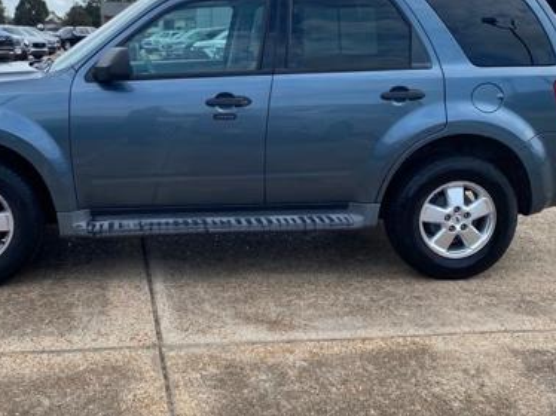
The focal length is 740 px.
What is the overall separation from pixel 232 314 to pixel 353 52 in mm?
1739

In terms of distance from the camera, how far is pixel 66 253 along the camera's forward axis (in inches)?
200

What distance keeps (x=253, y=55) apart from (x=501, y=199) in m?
1.77

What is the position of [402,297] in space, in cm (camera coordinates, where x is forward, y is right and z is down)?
(449, 73, 53)

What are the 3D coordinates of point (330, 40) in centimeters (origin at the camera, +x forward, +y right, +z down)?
(450, 32, -102)

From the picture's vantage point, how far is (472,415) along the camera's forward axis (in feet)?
10.6

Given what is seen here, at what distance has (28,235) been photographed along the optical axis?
14.1ft

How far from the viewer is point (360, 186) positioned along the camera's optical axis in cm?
456

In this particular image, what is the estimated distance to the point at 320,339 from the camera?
3877 millimetres

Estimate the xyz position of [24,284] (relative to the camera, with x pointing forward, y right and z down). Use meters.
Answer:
(4.46, -1.55, 0.47)

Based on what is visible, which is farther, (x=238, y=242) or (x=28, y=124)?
(x=238, y=242)

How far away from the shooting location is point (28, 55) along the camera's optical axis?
29.6 meters

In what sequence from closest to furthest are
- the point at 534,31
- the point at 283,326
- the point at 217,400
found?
the point at 217,400 → the point at 283,326 → the point at 534,31

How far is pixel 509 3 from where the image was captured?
15.6 feet

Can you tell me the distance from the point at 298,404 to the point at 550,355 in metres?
1.40

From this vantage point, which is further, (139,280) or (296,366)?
(139,280)

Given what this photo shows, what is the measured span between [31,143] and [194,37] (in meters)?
1.15

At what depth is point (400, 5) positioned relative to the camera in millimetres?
4584

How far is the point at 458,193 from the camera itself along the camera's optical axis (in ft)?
15.3

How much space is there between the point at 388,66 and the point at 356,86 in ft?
0.89

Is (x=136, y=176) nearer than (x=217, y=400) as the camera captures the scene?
No

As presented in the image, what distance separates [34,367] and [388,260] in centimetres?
259

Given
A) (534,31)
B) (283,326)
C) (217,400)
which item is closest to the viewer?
(217,400)
